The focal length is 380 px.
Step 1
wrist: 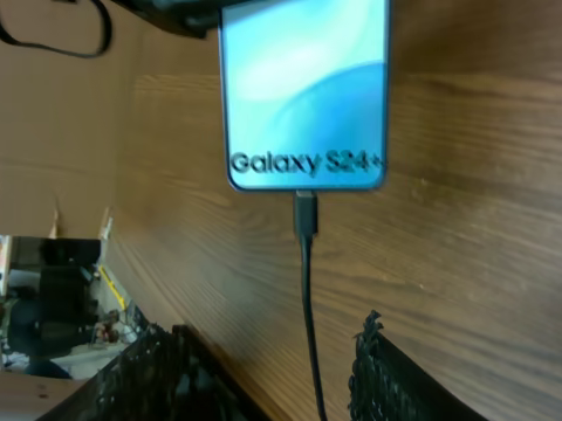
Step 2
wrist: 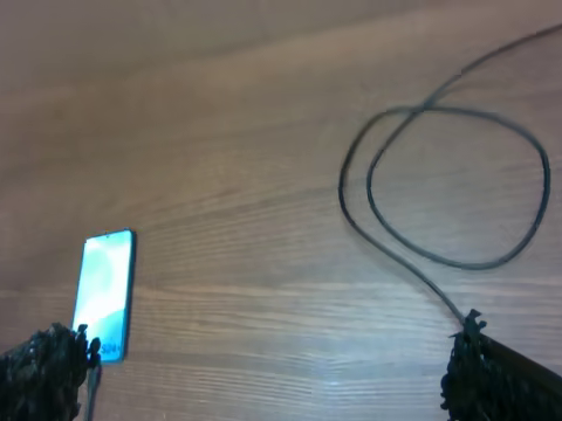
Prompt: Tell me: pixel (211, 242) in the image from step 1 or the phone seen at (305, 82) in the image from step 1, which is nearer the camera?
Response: the phone seen at (305, 82) in the image from step 1

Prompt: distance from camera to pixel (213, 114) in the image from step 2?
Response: 53.6 cm

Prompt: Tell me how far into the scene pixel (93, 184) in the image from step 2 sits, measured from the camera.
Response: 54.6 cm

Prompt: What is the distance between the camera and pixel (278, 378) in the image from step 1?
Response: 40.5 cm

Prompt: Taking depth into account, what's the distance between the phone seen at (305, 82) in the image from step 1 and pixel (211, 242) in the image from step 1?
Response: 38.5 cm

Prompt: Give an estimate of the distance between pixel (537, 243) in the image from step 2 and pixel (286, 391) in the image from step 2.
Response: 27.0 cm

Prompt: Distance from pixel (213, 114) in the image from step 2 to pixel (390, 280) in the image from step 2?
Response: 33.1 cm

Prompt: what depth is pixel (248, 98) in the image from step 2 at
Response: 53.1 cm

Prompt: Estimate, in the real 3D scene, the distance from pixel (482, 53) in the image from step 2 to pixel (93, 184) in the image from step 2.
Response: 54.5 cm

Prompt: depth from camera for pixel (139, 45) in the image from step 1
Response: 80.0 cm

